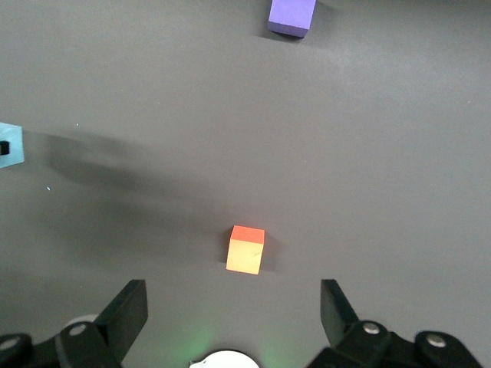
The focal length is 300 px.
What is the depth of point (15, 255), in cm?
63.3
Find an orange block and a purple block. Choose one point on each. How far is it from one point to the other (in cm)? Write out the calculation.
Orange block: pixel (246, 251), depth: about 52.6 cm
Purple block: pixel (291, 17), depth: about 42.5 cm
Difference across the image: about 36.5 cm
Depth difference = 52.6 - 42.5 = 10.1 cm
Distance = sqrt(difference across the image^2 + depth difference^2) = sqrt(36.5^2 + 10.1^2) = 37.9 cm
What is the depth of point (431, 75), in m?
0.485
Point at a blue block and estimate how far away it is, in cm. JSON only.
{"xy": [10, 144], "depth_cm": 53.1}
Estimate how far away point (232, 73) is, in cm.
50.6
